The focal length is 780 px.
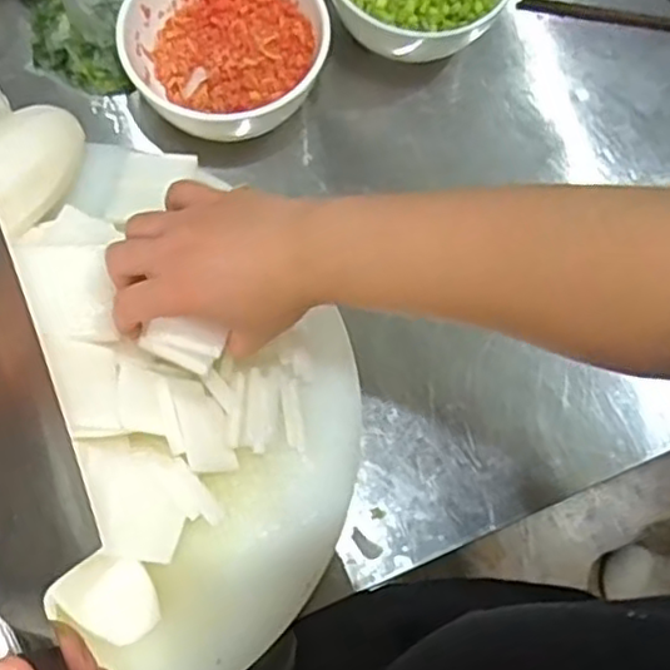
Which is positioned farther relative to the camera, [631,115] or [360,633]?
[631,115]

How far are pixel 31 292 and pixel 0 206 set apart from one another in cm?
6.8

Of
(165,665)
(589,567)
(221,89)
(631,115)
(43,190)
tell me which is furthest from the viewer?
(589,567)

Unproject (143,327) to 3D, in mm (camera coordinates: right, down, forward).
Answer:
(-111, -4, 445)

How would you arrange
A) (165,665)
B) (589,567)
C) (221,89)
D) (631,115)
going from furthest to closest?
(589,567), (631,115), (221,89), (165,665)

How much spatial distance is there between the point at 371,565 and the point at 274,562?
62mm

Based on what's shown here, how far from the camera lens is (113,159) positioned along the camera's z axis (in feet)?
1.72

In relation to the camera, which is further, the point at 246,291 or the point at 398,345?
the point at 398,345

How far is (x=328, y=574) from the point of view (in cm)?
45.9

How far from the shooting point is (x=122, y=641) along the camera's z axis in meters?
0.41

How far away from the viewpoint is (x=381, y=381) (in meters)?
0.51

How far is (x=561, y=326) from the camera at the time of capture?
32.6cm

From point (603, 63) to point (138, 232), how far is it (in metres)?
0.41

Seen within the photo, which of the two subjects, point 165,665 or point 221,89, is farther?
point 221,89

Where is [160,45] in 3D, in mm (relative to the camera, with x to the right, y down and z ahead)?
(-124, -204, 558)

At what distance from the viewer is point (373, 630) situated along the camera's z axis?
37.3cm

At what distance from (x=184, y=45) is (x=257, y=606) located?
38.5cm

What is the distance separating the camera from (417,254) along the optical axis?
33.9cm

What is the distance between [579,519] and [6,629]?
1.17 meters

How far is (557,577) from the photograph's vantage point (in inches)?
49.00

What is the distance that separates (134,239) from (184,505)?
0.499 ft

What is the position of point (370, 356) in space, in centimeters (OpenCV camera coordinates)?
(2.3, 1.5, 51.6)

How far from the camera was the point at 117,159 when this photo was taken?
52.3cm
